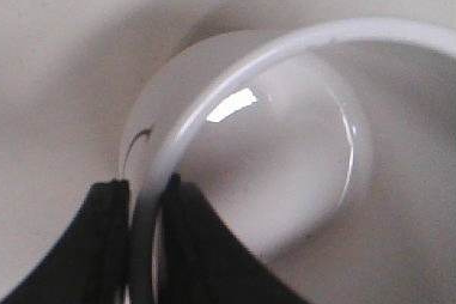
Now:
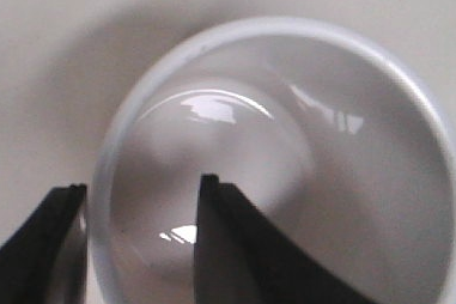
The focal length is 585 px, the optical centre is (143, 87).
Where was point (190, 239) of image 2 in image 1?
hidden
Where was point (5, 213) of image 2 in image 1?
[7, 198]
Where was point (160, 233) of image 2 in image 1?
hidden
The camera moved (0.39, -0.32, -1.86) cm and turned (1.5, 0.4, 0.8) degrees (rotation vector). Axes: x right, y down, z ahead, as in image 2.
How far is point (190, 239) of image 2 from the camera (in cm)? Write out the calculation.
Same point in image 1: hidden, so can't triangulate
Depth by eye ≈ 22.1 cm
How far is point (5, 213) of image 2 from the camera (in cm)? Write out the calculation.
Same point in image 1: (7, 198)
Lens distortion: small
With the camera's turn undone = (7, 198) rotated by (-1.5, -0.4, -0.8) degrees = (4, 216)
Shift in y = 216 - 213 = 3 px, too small to triangulate
Depth by eye ≈ 21.6 cm
